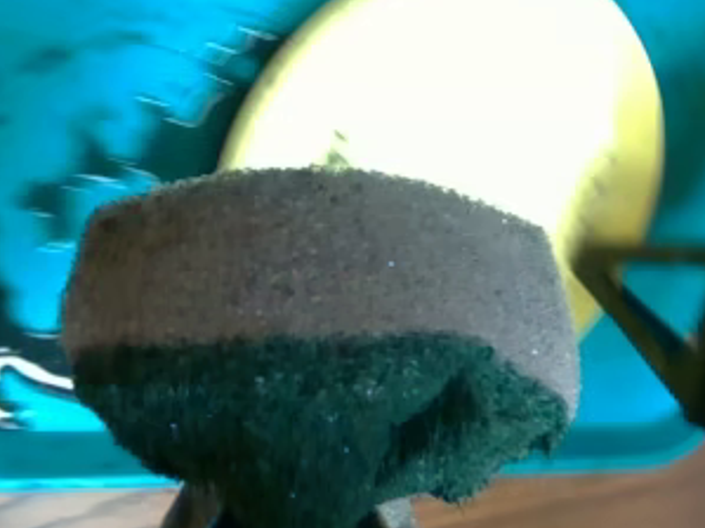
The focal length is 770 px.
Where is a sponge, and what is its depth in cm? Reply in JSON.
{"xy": [321, 338], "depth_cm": 7.2}
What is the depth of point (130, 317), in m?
0.08
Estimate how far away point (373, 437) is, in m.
0.08
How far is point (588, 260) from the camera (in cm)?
32.7
